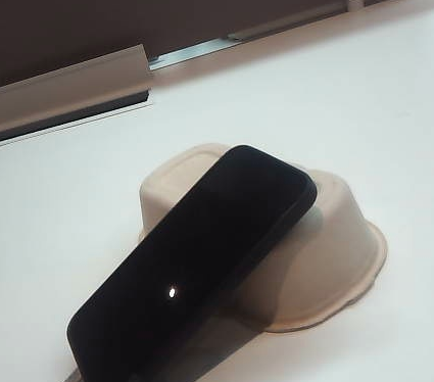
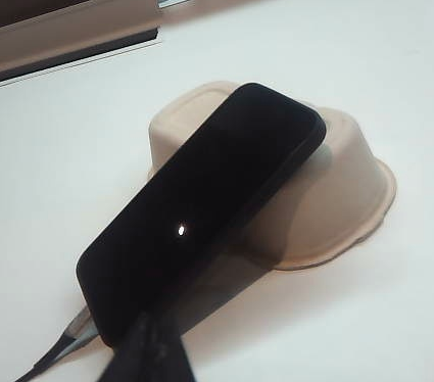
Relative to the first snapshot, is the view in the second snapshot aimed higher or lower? lower
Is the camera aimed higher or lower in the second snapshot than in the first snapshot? lower
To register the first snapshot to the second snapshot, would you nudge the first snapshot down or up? up
